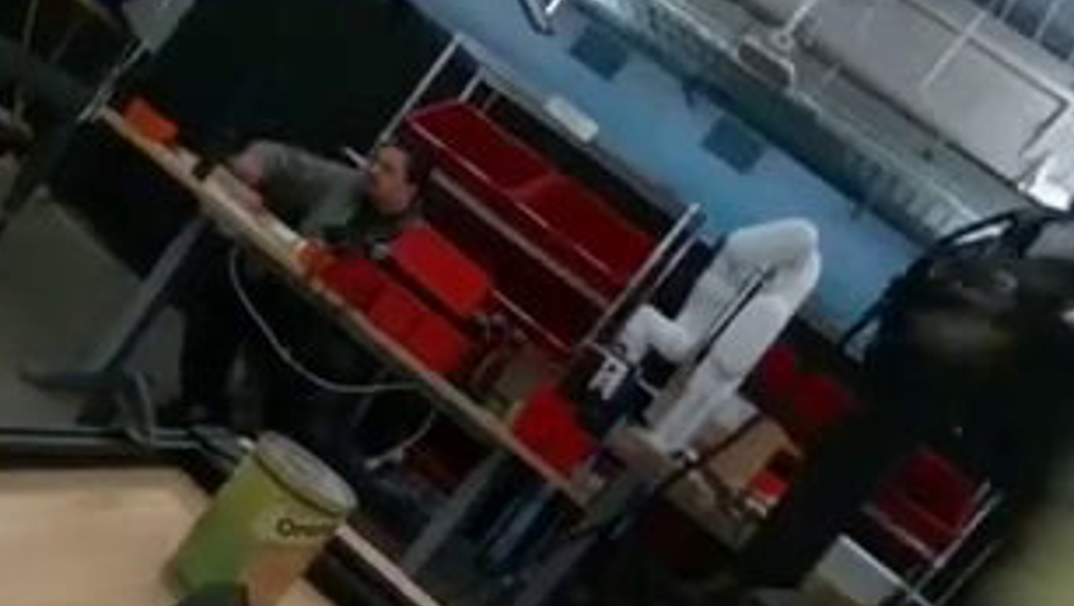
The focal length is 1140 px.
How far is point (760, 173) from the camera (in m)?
4.628
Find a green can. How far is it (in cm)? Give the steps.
Location: (281, 506)
Edges: (213, 497), (304, 569)
Size in pixels = sqrt((304 - 213)^2 + (569 - 497)^2) = 116 px
Physical size: about 6.5 cm
Distance from the camera = focal length * physical size / size in pixels = 1140 * 6.5 / 116 = 63.9 cm
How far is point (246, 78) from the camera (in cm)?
450.1
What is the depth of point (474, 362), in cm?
345.1
